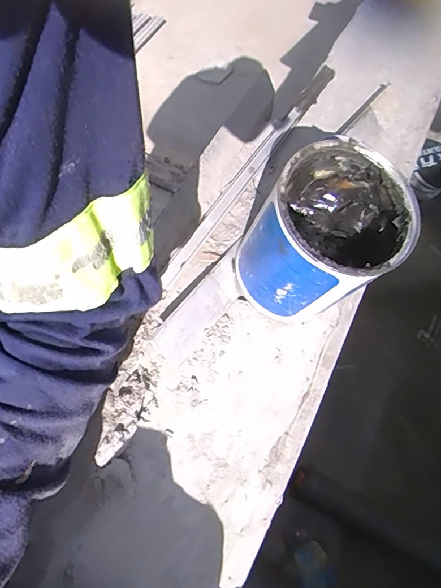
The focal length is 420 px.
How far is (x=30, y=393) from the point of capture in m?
0.201

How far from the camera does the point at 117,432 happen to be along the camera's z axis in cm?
31.2

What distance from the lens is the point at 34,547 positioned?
0.920 feet

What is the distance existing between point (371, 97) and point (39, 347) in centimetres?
46.4

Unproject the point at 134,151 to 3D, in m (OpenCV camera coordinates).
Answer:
(-0.037, -0.061, 0.179)

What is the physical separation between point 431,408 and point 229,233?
4.010ft

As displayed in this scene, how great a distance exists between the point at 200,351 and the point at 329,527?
113.2 cm

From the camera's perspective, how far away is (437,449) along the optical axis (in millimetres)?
1300

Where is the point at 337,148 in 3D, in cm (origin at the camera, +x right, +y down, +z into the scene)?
(8.1, -10.1, 28.8)

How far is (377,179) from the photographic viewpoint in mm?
300

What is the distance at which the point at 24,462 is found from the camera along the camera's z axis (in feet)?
0.655

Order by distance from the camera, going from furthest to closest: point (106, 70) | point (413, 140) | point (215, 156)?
point (413, 140)
point (215, 156)
point (106, 70)

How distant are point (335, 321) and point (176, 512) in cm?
20.5

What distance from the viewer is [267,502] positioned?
0.312 meters

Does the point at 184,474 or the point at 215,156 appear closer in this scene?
the point at 184,474

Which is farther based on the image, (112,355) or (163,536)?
(163,536)

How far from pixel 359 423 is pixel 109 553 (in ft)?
4.137

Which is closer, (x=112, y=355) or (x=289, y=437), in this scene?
(x=112, y=355)

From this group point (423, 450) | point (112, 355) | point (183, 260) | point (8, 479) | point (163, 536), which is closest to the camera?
point (8, 479)

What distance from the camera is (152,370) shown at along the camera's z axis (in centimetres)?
35.3

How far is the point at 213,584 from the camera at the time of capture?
29.0 cm

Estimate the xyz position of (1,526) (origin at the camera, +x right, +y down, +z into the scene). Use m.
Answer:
(-0.098, 0.104, 0.186)

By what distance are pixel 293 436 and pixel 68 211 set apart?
0.817ft
